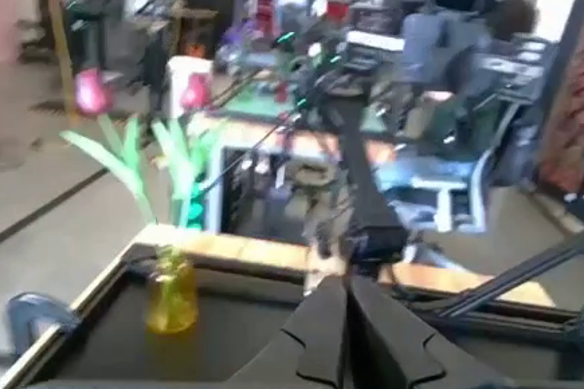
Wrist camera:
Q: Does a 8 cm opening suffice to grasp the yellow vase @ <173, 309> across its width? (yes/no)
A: yes
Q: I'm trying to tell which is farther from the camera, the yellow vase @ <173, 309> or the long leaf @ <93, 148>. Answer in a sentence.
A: Of the yellow vase @ <173, 309> and the long leaf @ <93, 148>, the one farther from the camera is the yellow vase.
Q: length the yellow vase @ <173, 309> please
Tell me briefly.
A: The length of the yellow vase @ <173, 309> is about 11.5 cm.
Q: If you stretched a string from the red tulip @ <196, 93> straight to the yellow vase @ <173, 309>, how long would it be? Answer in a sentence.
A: Measured in 3D, the distance from the red tulip @ <196, 93> to the yellow vase @ <173, 309> is 28.0 cm.
